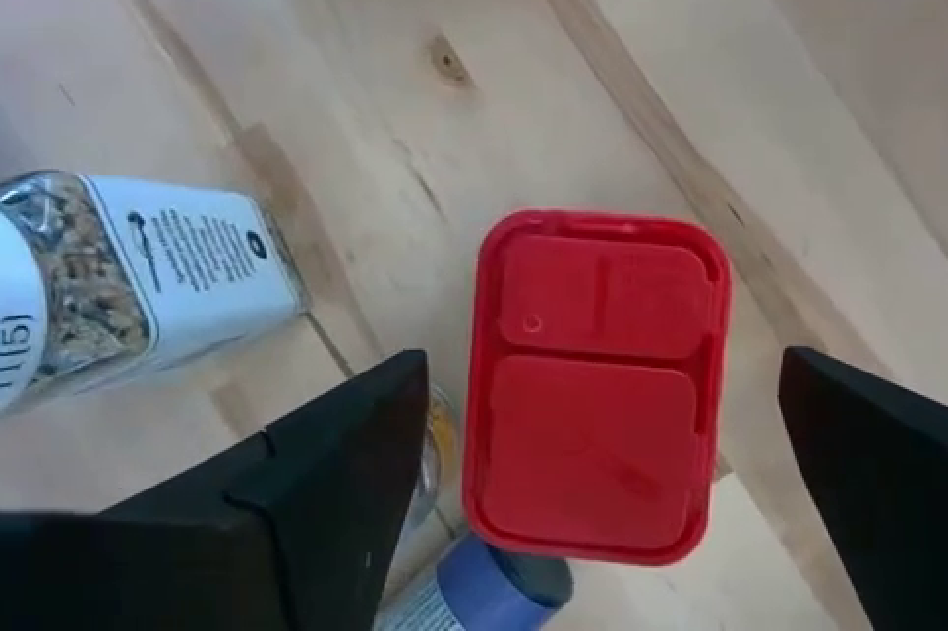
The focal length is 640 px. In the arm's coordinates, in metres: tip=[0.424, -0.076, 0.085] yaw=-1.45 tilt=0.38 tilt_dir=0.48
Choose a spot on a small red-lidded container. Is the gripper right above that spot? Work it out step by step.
Small red-lidded container: at (600, 392)
Going straight down, the gripper lands at: (624, 375)
Gap right in the image ≈ -0.004 m
Gap up in the image ≈ -0.003 m
Image right, in the arm's axes = (cos(yaw), sin(yaw)) = (cos(-1.45), sin(-1.45)) = (0.121, -0.993)
Image up, in the arm's axes = (-sin(yaw), cos(yaw)) = (0.993, 0.121)
Move = gap right × image right + gap up × image up = -0.004 × (0.121, -0.993) + (-0.003) × (0.993, 0.121) = (-0.003, 0.004) m
Goal = tip + move = (0.424, -0.076) + (-0.003, 0.004) = (0.421, -0.072) m
Length of the move = √((-0.003)² + 0.004²) = 0.005 m
Lined up (within 0.02 m)? 0.005 < 0.02, so yes
